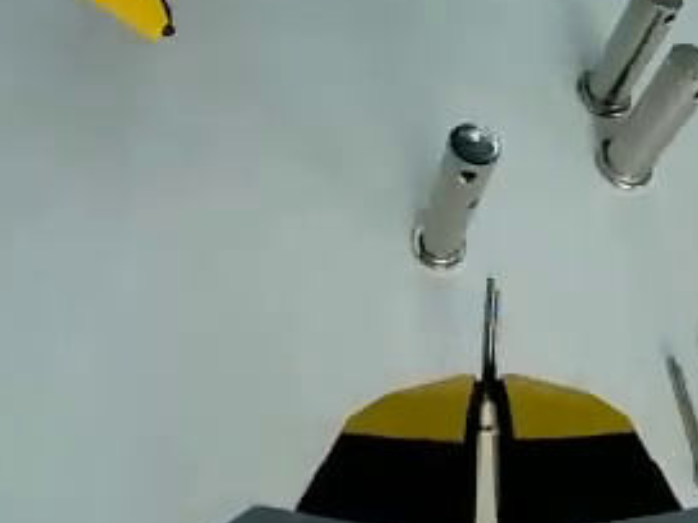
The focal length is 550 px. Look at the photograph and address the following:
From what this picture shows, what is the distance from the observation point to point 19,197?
191 mm

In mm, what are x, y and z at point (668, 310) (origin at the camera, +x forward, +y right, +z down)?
(179, 116, 23)

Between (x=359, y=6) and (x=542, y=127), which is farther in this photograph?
(x=359, y=6)

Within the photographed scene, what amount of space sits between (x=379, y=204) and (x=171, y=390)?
0.098 metres

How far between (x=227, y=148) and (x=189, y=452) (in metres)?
0.111

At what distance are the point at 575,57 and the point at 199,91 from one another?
0.171 metres

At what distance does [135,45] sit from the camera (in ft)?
0.725

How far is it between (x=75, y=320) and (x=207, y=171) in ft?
0.244

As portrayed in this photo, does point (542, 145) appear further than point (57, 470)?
Yes

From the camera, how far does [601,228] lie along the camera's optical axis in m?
0.192

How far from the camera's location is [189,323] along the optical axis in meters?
0.176

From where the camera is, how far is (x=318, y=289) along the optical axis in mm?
182

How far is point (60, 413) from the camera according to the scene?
16.2 cm

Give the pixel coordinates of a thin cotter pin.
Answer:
(490,328)

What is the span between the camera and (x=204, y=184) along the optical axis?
196 mm

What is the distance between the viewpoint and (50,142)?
0.201 m

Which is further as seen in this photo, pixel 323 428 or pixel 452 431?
pixel 323 428

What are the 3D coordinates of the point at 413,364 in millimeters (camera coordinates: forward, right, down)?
(173, 20, 33)
